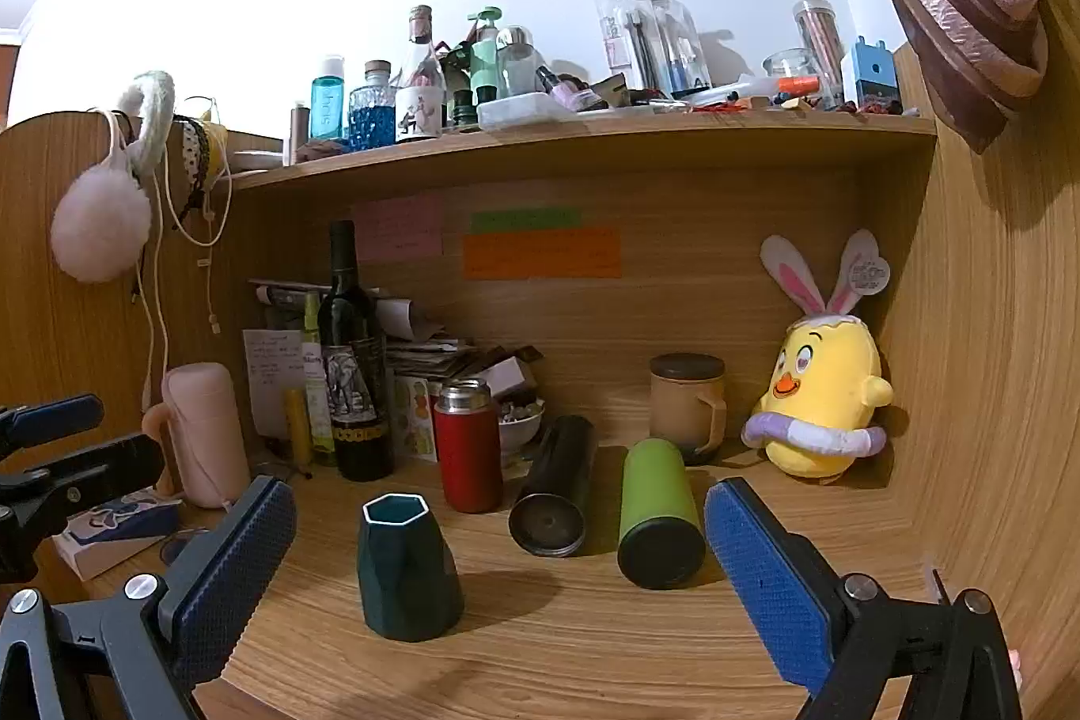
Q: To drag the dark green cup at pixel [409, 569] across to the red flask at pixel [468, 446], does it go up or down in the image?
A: up
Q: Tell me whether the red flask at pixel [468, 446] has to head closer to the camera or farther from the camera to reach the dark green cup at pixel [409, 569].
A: closer
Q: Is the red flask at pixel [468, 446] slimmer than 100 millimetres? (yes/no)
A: yes
